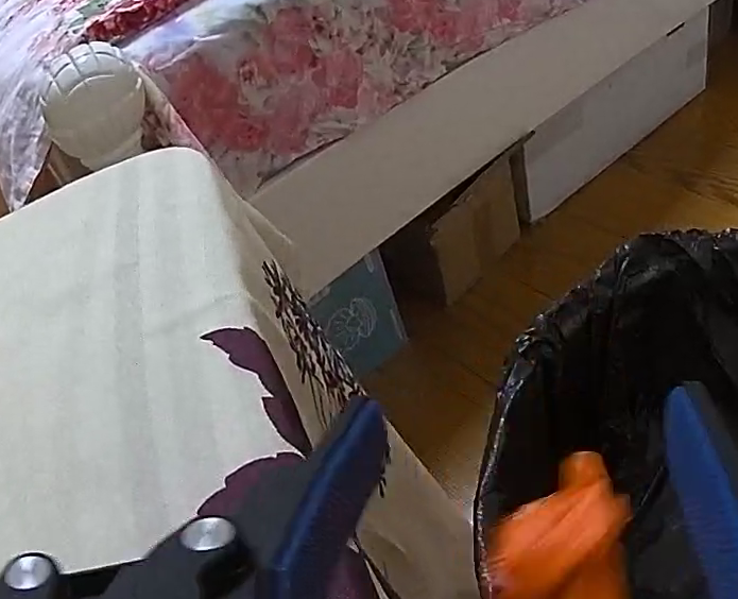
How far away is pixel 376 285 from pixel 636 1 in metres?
0.655

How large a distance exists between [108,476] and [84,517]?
1.6cm

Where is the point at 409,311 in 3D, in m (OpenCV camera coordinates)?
(0.066, 0.020, 1.076)

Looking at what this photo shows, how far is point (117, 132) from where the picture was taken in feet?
1.651

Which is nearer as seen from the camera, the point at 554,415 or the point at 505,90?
the point at 554,415

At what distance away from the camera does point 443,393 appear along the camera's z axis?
0.954 metres

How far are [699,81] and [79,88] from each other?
1.336 metres

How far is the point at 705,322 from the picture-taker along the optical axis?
0.281m

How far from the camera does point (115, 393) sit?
0.698ft

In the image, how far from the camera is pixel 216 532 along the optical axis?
80mm

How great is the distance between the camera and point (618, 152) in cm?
120.7

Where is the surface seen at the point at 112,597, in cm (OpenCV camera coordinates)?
(-3.5, 3.8, 7.4)

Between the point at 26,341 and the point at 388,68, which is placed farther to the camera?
the point at 388,68

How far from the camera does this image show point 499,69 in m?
0.833

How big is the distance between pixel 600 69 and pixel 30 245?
952 mm

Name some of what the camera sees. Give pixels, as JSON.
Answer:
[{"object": "orange bag", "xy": [563, 571]}]

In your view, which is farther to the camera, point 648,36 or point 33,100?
point 648,36

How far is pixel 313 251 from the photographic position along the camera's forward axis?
0.778 metres
